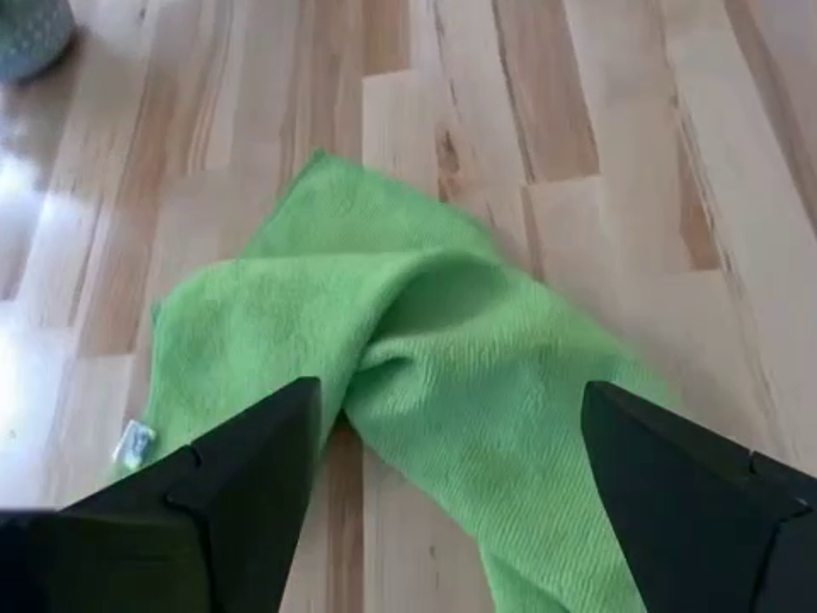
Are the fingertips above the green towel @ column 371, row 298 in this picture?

no

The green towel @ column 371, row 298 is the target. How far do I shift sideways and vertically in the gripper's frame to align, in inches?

1 left, 1 down

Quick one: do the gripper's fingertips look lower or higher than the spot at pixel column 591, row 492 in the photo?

higher

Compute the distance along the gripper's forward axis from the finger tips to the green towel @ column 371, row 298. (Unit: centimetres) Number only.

13

